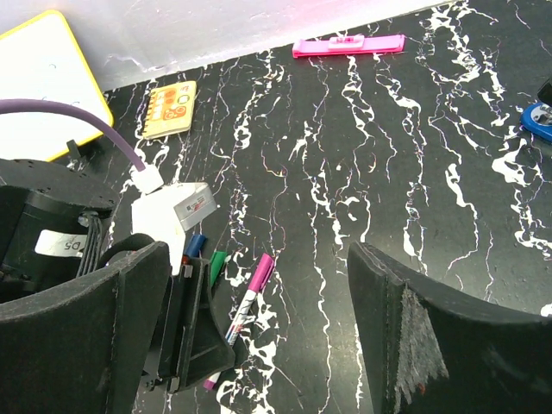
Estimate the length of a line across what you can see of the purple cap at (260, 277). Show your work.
True size ≈ 3.9 cm
Edges: (255, 291), (270, 256)
Size in the image = √((270 - 255)² + (291 - 256)²) = 38 px
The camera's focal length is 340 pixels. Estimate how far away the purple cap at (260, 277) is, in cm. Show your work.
Depth = focal length · true size / size in the image = 340 · 3.9 / 38 = 34.9 cm
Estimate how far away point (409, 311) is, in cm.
8.6
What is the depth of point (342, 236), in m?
0.358
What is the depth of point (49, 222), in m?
0.162
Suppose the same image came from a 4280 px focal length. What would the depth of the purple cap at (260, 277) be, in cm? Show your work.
Depth = focal length · true size / size in the image = 4280 · 3.9 / 38 = 439.3 cm
